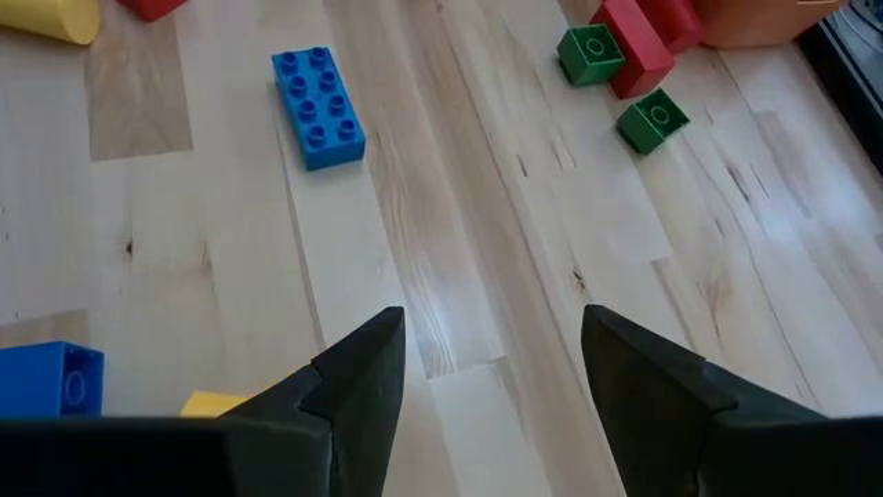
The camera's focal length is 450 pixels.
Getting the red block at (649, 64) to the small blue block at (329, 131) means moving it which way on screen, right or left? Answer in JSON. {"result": "left"}
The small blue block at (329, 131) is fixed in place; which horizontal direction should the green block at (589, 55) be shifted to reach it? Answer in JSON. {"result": "left"}
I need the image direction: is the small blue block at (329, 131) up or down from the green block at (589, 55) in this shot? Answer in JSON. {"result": "down"}
